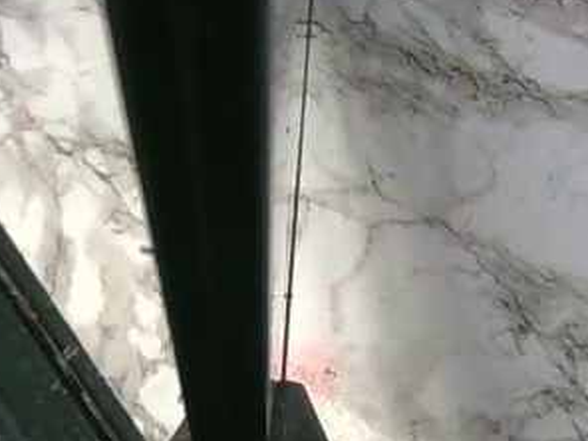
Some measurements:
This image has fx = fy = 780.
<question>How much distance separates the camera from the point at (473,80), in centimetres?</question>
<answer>39.5 centimetres.</answer>
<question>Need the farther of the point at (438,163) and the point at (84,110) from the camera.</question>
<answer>The point at (84,110).</answer>
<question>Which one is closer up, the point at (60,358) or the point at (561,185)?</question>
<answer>The point at (561,185).</answer>
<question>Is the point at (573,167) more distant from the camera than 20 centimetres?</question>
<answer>Yes.</answer>
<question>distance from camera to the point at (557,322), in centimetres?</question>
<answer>34.2 centimetres.</answer>
